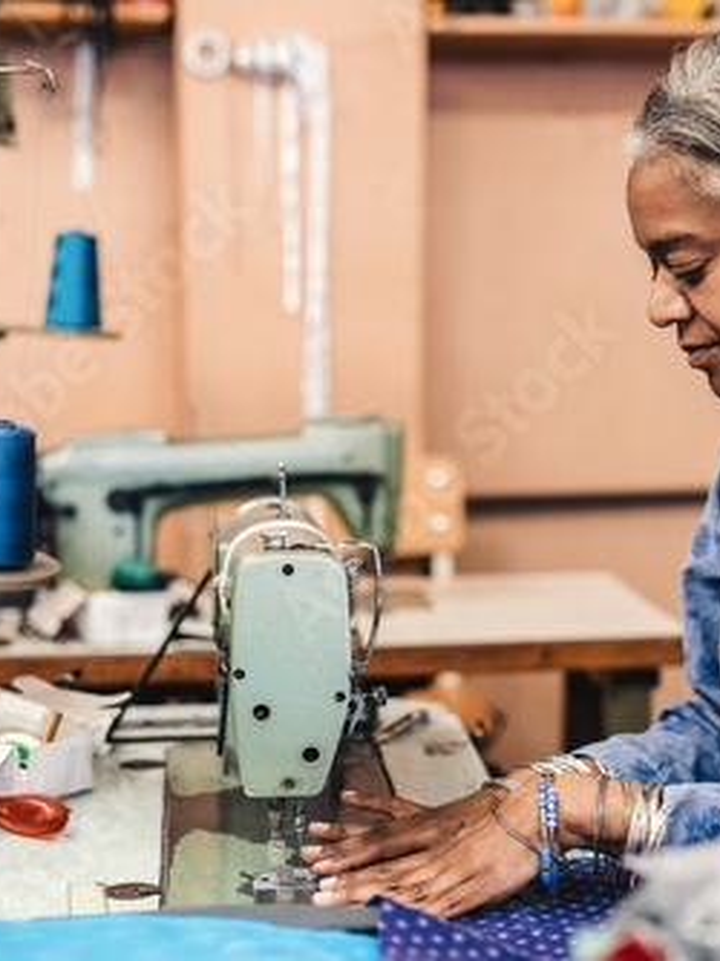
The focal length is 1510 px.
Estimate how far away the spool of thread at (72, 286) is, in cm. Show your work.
Edges: (73, 230), (72, 329)
Real size: about 17.2 cm
Size in pixels = sqrt((73 - 72)^2 + (329 - 230)^2) = 99 px
Depth = focal length * real size / size in pixels = 1510 * 17.2 / 99 = 262.3 cm
